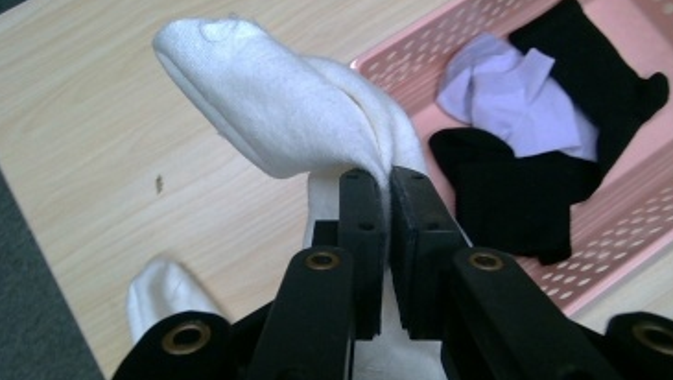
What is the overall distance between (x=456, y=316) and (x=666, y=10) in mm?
409

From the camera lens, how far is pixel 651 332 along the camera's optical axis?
0.059m

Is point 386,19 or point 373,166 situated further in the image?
point 386,19

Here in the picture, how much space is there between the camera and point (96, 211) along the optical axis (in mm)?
346

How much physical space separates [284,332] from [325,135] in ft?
0.236

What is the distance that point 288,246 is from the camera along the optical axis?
333 millimetres

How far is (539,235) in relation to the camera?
0.999 ft

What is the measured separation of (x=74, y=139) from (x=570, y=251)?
42.3 cm

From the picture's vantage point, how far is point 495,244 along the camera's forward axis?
1.005ft

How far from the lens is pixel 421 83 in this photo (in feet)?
1.145

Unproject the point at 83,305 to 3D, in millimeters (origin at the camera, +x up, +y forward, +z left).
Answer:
(-95, 333, 207)

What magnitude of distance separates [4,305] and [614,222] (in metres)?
1.246

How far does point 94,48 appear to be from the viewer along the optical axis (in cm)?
37.2

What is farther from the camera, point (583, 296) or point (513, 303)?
point (583, 296)

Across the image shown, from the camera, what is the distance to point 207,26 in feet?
0.408

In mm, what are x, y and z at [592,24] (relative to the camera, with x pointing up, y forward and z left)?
(146, 345, -226)

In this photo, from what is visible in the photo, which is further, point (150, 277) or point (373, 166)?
point (150, 277)

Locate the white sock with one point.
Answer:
(277, 109)
